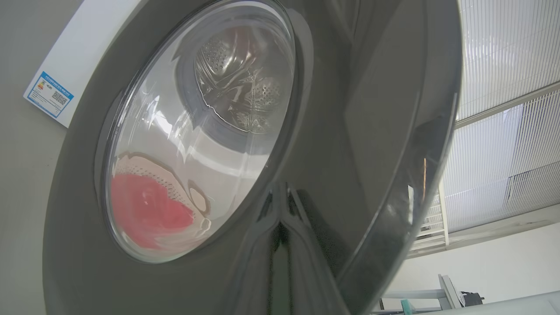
Question: Depth estimate for the spot at pixel (52, 124), please. Give it in centimetres.
Answer: 47.4 cm

Question: If I'm looking through this camera, how far away is the spot at pixel (72, 84) in centimetres?
Answer: 49.3 cm

Question: Estimate the true distance between the spot at pixel (72, 84) and the spot at pixel (52, 124). Give it in centimetres.
Answer: 10.7 cm

